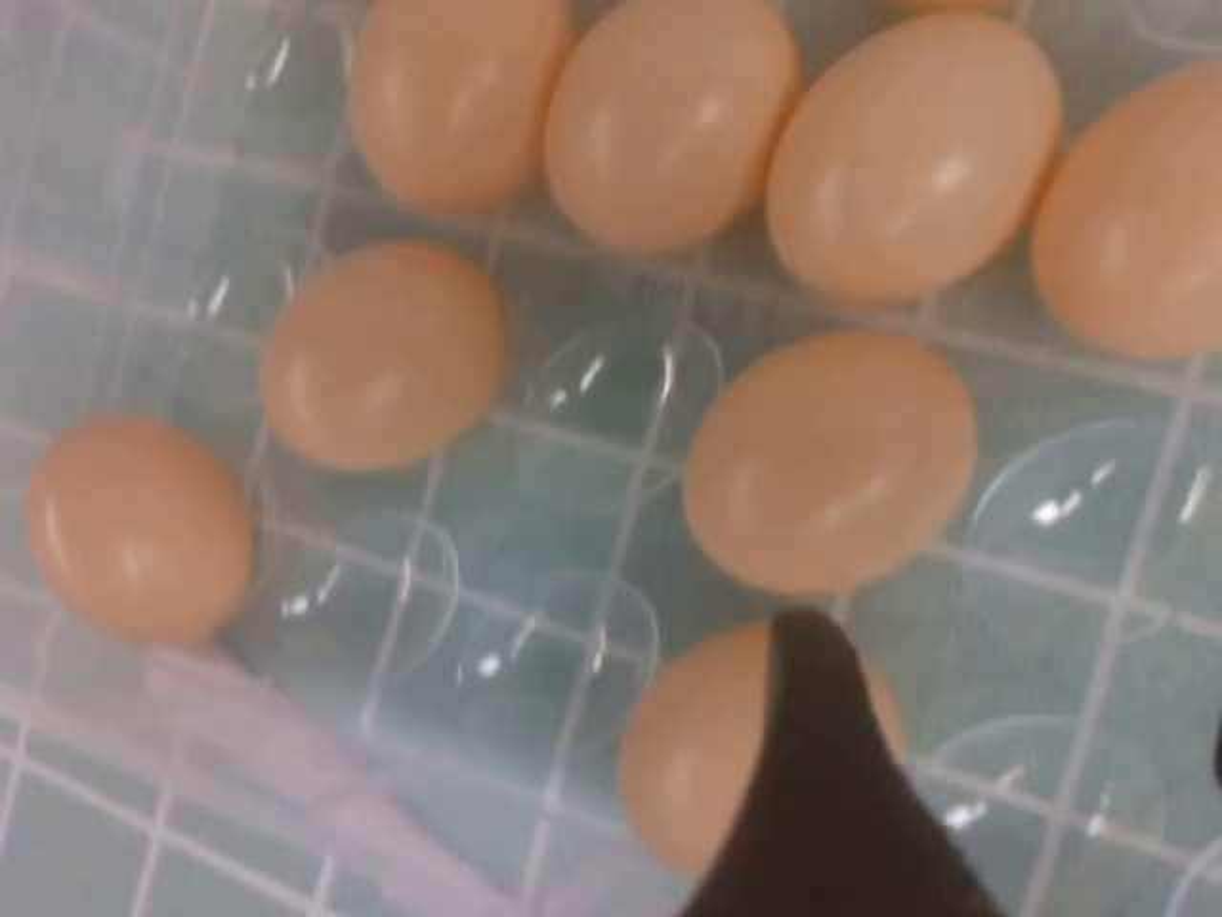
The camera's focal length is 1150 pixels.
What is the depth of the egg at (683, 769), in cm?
20.3
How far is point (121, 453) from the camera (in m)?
0.231
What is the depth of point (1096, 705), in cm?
21.3
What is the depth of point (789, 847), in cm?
7.0
